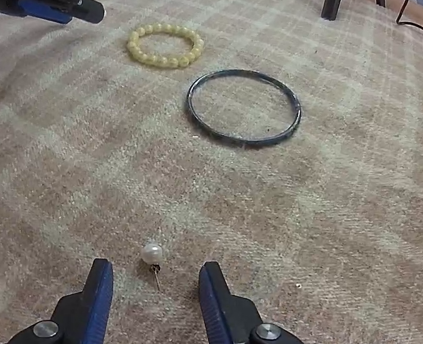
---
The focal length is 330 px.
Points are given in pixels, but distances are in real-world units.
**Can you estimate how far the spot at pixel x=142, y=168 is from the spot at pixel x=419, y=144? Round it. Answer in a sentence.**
As the crow flies, the spot at pixel x=419, y=144 to the spot at pixel x=142, y=168 is 7 inches.

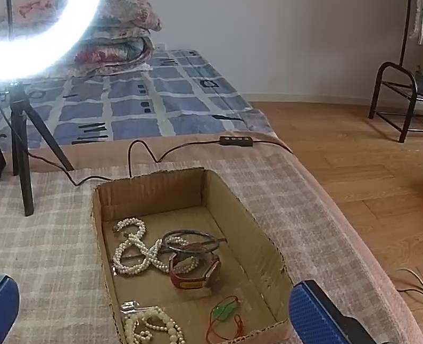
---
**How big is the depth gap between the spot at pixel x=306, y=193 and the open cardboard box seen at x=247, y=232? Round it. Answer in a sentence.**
The distance from the camera to the spot at pixel x=306, y=193 minus the distance to the open cardboard box seen at x=247, y=232 comes out to 6 inches.

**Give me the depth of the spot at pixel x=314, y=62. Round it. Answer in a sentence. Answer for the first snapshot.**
The z-distance from the camera to the spot at pixel x=314, y=62 is 9 inches.

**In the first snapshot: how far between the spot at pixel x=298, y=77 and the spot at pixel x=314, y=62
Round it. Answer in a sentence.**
The vector from the spot at pixel x=298, y=77 to the spot at pixel x=314, y=62 has a length of 1 inch.

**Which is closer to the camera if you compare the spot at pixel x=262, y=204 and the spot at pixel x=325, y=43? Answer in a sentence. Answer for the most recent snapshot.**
The spot at pixel x=262, y=204 and the spot at pixel x=325, y=43 differ in depth, and the closer of them is the spot at pixel x=262, y=204.

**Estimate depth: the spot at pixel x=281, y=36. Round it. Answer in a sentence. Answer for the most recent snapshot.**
The depth of the spot at pixel x=281, y=36 is 68 inches.

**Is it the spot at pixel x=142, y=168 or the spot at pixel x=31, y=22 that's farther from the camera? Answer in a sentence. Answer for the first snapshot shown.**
When the spot at pixel x=142, y=168 and the spot at pixel x=31, y=22 are compared by camera distance, the farther is the spot at pixel x=31, y=22.

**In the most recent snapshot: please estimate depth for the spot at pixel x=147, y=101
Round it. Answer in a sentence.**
The z-distance from the camera to the spot at pixel x=147, y=101 is 37 inches.

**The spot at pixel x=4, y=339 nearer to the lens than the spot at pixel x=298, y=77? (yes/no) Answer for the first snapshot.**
Yes.

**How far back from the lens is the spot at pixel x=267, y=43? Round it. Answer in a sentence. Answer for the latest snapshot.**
The spot at pixel x=267, y=43 lies at roughly 68 inches from the camera.

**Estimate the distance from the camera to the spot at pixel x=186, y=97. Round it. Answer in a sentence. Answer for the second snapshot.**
The spot at pixel x=186, y=97 sits 38 inches from the camera.

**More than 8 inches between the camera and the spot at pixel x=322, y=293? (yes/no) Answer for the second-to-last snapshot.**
No.

